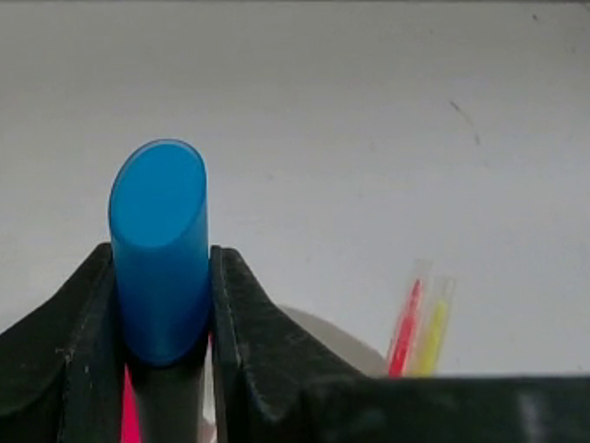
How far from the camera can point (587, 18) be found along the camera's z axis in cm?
68.3

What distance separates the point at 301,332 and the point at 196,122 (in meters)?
0.358

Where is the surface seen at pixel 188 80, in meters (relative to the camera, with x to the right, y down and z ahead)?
(-0.073, -0.096, 0.456)

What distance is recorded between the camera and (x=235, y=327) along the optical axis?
9.6 cm

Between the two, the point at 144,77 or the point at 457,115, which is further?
the point at 457,115

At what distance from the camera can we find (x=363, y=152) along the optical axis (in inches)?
18.89

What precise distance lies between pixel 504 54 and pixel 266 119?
0.824ft

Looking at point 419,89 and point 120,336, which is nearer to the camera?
point 120,336

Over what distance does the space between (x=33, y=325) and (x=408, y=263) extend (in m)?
0.365

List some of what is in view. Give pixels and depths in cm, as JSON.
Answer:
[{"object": "blue-and-black highlighter", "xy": [157, 263], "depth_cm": 10.2}]

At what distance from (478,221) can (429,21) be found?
202 millimetres

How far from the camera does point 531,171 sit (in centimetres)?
53.2

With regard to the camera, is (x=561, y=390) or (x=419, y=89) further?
(x=419, y=89)

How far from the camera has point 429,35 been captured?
0.581 m

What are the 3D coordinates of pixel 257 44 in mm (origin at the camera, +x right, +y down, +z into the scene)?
(-28, -131, 500)

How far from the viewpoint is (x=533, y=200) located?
0.515 meters

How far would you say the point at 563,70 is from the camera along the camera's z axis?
62.1cm

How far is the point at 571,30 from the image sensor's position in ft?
2.171
